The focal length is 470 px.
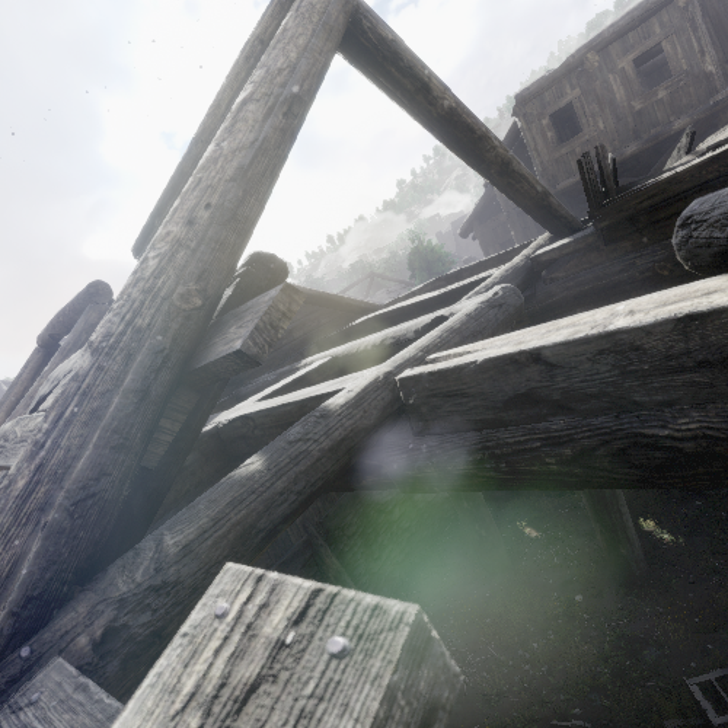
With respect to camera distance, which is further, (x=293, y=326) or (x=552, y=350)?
(x=293, y=326)

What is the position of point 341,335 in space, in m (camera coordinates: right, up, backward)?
(-0.40, 0.49, -8.60)

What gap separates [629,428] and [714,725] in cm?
486

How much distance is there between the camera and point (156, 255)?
2.36 metres

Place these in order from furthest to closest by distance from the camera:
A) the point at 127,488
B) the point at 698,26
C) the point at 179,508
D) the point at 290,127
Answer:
1. the point at 698,26
2. the point at 179,508
3. the point at 290,127
4. the point at 127,488

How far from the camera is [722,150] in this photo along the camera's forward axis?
4.58 metres

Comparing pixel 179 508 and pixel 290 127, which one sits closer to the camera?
pixel 290 127

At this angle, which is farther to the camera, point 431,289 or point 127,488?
point 431,289

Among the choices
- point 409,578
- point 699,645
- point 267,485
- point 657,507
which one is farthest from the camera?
point 409,578

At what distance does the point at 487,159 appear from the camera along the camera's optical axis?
5.86m

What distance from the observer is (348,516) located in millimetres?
9158

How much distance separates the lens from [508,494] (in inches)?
446

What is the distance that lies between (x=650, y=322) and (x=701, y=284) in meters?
0.36

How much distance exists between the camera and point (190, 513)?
2051mm

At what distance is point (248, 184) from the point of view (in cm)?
276

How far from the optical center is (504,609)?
7599 millimetres

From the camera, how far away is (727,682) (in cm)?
530

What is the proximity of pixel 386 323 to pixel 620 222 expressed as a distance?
3714 mm

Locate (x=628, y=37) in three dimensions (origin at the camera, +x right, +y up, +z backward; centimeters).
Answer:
(707, 866, -1292)

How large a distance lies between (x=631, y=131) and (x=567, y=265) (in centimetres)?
1051

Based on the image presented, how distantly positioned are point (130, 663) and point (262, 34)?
498 centimetres

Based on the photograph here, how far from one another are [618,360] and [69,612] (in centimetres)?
244

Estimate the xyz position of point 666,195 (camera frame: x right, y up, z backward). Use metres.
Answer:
(3.18, 1.75, -4.96)
